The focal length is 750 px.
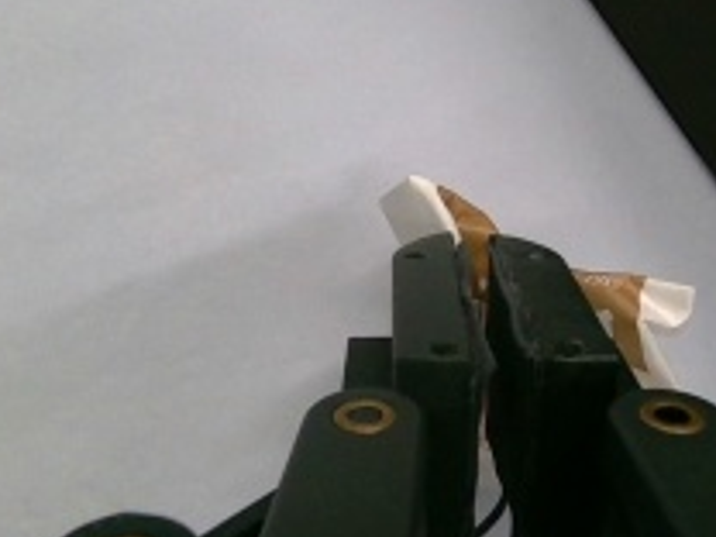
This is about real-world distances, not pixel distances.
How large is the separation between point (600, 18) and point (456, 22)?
31 millimetres

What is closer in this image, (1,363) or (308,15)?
(1,363)

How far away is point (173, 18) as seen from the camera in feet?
0.45

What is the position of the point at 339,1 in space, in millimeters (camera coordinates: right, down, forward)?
(-3, -51, 141)

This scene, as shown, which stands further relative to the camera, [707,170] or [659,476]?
[707,170]

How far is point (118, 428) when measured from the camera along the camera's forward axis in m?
0.12

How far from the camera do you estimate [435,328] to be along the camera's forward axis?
0.264 ft

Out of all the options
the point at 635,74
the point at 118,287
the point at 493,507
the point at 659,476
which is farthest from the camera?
the point at 635,74

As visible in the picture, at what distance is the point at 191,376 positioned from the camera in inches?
4.72

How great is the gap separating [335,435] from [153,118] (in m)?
0.08

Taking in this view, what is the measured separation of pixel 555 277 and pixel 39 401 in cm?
7.9

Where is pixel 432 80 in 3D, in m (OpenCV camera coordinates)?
(0.014, -0.035, 0.139)

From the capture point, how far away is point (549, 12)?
5.78 inches

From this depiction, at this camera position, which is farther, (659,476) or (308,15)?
(308,15)

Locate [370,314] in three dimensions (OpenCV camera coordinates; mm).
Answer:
(2, 8, 126)

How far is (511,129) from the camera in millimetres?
139

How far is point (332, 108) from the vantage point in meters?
0.14

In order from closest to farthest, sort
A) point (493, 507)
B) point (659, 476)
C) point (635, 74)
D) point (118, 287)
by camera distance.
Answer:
point (659, 476)
point (493, 507)
point (118, 287)
point (635, 74)

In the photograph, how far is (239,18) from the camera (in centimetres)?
13.7

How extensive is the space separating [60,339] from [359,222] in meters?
0.05

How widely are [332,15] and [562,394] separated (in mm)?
93

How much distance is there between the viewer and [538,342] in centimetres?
7.7

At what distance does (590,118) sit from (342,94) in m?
0.05
